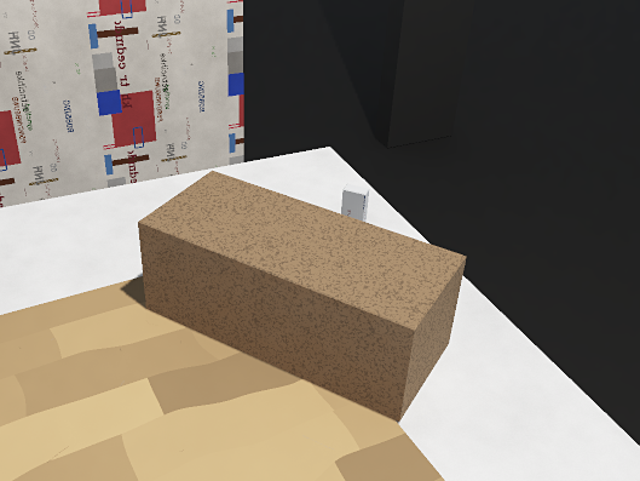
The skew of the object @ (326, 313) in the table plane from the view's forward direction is 63°.
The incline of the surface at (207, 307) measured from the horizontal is 90°.
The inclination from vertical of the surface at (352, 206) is 0°.
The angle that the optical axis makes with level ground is 34°.
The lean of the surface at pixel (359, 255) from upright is 90°.
